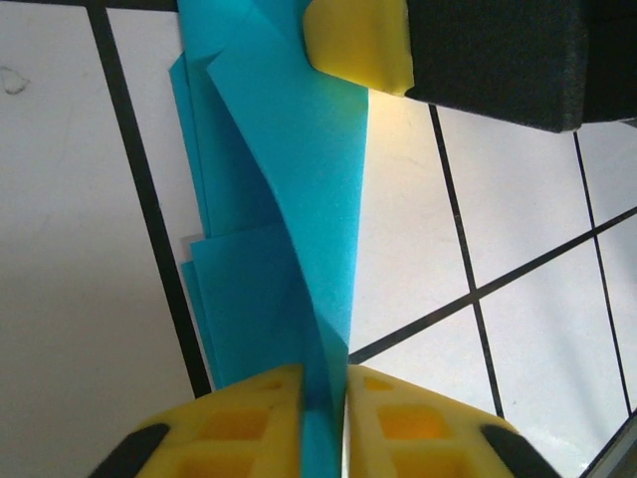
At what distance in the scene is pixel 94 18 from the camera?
8.4 centimetres

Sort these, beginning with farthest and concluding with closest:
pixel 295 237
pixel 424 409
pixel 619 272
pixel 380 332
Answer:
1. pixel 619 272
2. pixel 380 332
3. pixel 295 237
4. pixel 424 409

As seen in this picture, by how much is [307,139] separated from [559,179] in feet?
0.459

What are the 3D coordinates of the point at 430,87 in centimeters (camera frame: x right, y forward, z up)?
(2.5, 8.4, 3.3)

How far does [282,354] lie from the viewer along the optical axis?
9.4cm

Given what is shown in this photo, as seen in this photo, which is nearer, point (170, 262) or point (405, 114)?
point (170, 262)

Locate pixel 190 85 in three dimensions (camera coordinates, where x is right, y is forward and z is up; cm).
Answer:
(-3.0, 9.2, 3.7)

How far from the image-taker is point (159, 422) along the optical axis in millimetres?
67

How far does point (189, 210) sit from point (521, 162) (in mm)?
141

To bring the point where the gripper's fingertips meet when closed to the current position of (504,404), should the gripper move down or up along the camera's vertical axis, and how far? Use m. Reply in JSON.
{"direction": "down", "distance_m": 0.028}

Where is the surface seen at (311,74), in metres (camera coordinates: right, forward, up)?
(-0.002, 0.108, 0.046)

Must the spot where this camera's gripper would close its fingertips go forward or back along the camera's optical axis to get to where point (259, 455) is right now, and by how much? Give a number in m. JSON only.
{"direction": "back", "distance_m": 0.036}

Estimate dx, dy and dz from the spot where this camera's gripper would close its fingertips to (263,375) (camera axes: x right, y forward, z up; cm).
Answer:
(-1.3, -1.0, 0.6)

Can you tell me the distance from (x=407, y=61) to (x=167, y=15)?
0.057 m

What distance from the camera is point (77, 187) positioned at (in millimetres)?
80

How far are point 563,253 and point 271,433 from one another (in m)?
0.170

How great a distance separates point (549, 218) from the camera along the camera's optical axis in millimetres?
175

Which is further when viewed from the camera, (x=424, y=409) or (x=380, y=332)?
(x=380, y=332)

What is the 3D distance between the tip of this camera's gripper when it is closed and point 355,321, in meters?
0.026

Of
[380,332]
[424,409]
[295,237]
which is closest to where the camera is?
[424,409]

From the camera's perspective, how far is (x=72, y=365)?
0.078 metres

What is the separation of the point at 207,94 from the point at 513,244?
129 mm

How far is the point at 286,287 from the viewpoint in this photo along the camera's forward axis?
0.317 ft

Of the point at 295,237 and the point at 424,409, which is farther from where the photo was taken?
the point at 295,237

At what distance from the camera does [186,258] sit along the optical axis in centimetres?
9.1

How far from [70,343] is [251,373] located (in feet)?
0.126

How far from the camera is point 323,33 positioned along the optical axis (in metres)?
0.100
